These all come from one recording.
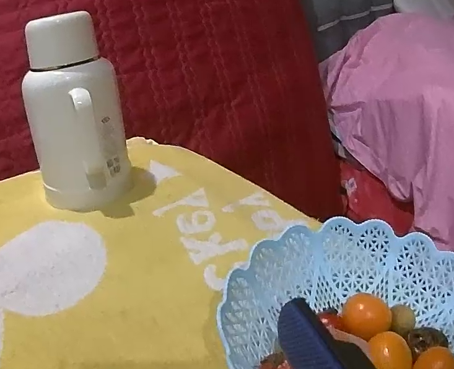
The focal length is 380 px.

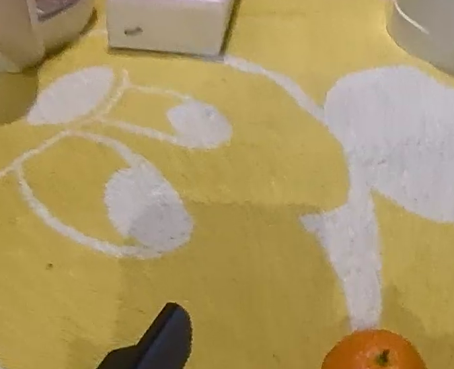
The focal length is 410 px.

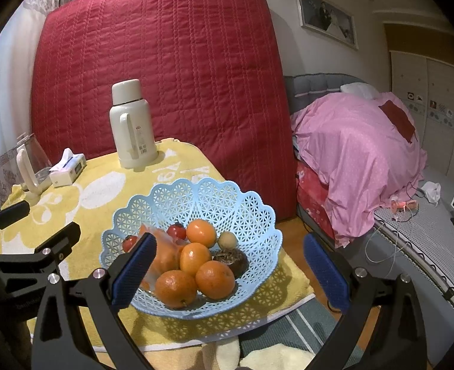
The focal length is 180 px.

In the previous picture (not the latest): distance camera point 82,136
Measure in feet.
Roughly 0.8 feet
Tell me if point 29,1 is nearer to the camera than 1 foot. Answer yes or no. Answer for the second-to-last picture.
Yes
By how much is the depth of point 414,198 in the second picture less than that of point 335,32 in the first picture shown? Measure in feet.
4.3 feet
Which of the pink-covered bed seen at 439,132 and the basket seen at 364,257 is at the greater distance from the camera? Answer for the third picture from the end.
The pink-covered bed
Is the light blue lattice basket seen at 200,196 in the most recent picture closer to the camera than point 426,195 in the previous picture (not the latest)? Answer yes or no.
No
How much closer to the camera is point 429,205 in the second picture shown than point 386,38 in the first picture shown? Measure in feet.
3.9 feet
